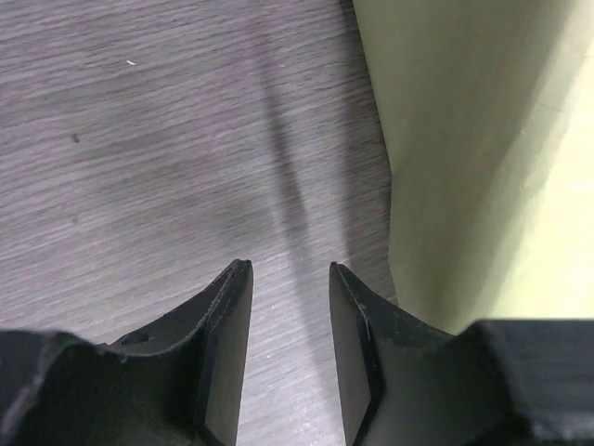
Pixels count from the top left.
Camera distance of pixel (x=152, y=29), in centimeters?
From the viewpoint of this photo, pixel (x=152, y=29) is 14.5 cm away.

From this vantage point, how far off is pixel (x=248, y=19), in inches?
The estimated depth of pixel (x=248, y=19) from the camera is 6.0 in.

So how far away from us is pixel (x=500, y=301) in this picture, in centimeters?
The distance between the lens and pixel (x=500, y=301) is 9.6 cm.

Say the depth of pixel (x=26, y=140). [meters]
The camera is separated from pixel (x=26, y=140) by 0.146 m.

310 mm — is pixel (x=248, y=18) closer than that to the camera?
Yes.

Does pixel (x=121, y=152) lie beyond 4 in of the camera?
Yes.

